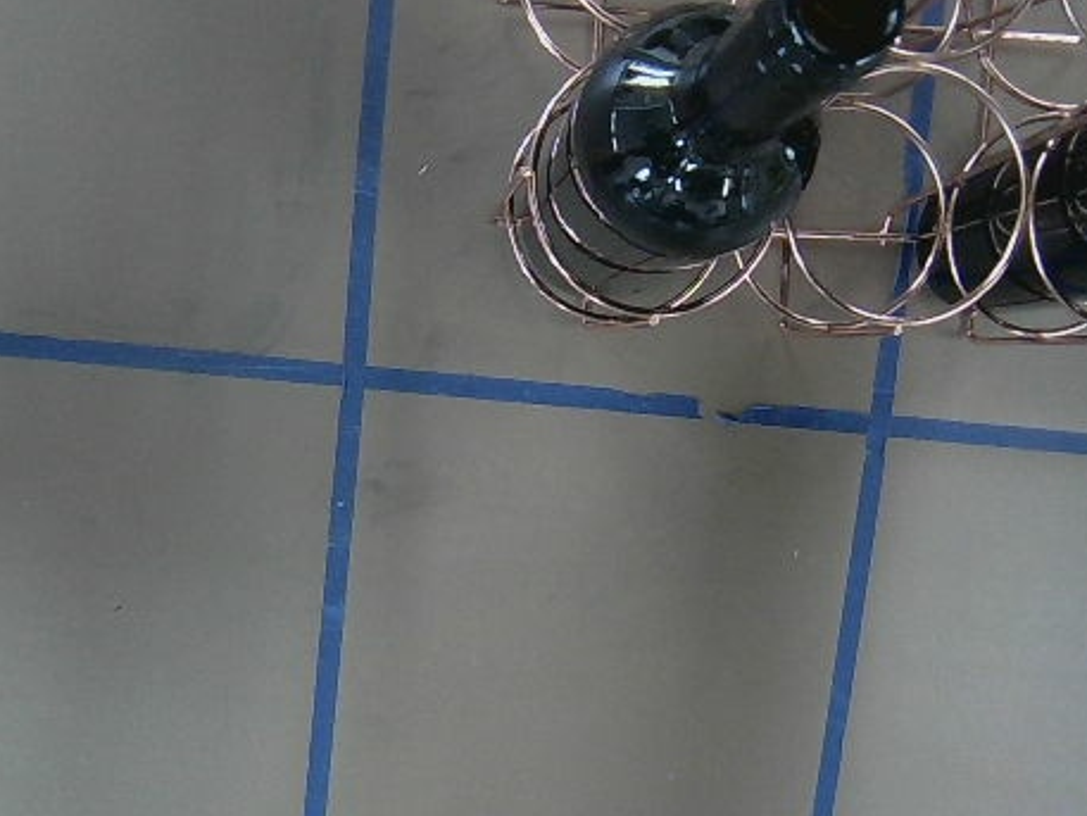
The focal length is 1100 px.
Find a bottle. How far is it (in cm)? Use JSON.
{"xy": [690, 143], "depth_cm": 29.5}
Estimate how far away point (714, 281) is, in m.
0.481
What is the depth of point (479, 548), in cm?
49.0
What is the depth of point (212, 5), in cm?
44.9
